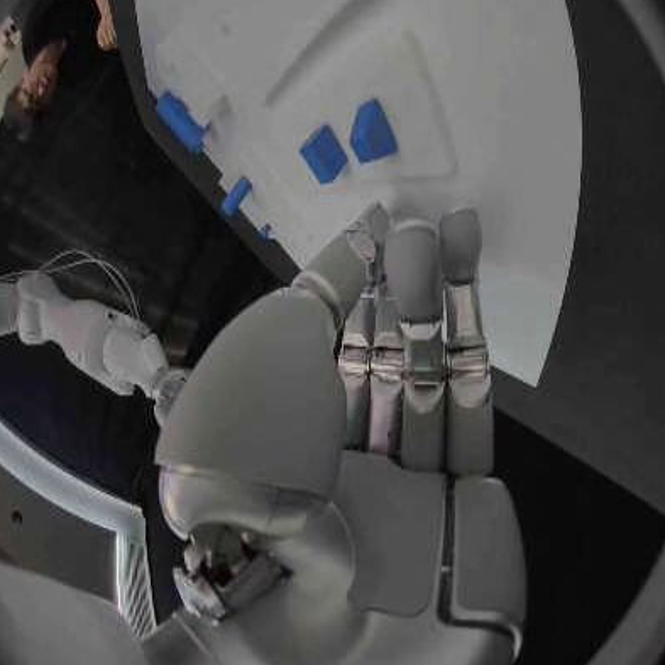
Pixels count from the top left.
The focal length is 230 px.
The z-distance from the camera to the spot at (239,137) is 7 in.
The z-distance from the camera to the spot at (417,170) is 4 in.
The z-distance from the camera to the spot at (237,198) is 8 in.
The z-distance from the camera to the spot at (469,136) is 3 in.
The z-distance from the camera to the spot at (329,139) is 4 in.
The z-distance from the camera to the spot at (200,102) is 5 in.
